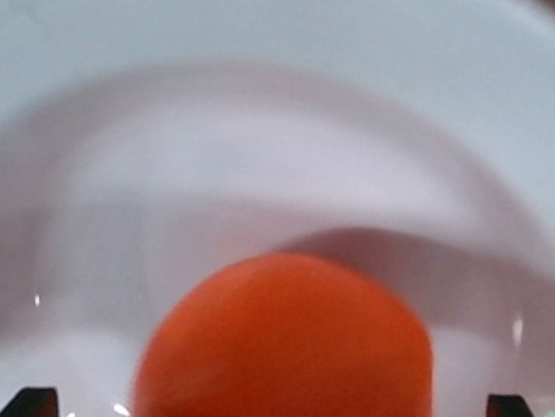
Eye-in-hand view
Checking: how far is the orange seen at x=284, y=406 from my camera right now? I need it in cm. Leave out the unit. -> 15.5
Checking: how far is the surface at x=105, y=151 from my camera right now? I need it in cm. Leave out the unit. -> 16.6
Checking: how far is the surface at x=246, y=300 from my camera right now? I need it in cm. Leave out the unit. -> 15.9
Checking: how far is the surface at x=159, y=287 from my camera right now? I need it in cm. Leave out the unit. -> 19.2
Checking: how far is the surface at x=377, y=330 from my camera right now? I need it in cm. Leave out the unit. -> 15.7
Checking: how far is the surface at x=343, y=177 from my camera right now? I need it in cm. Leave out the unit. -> 16.3
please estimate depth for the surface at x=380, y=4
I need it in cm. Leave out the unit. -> 12.4
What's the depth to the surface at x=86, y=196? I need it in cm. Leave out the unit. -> 17.4
